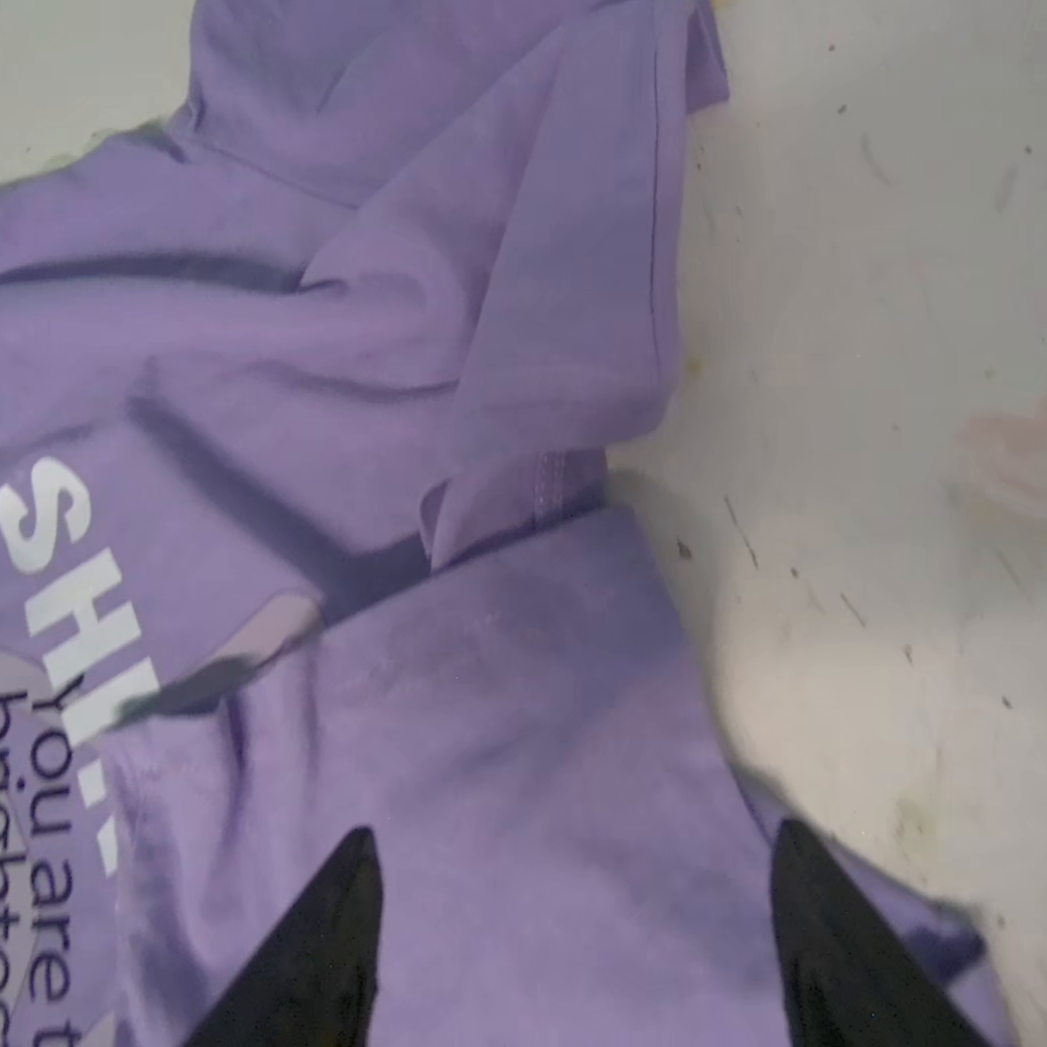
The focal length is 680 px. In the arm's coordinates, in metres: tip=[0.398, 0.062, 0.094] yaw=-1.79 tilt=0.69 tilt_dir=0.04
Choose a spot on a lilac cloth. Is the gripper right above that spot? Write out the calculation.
Lilac cloth: at (130, 414)
Where the gripper would land: (622, 754)
Offset right in the picture ≈ -0.150 m
Offset up in the picture ≈ 0.088 m
Picture right, in the arm's axes = (cos(yaw), sin(yaw)) = (cos(-1.79), sin(-1.79)) = (-0.217, -0.976)
Picture up, in the arm's axes = (-sin(yaw), cos(yaw)) = (0.976, -0.217)
Move = offset right · picture right + offset up · picture up = -0.150 · (-0.217, -0.976) + 0.088 · (0.976, -0.217) = (0.118, 0.127) m
Target = tip + move = (0.398, 0.062) + (0.118, 0.127) = (0.516, 0.189) m
Length of the move = √(0.118² + 0.127²) = 0.173 m
Lined up (within 0.02 m)? 0.173 ≥ 0.02, so no
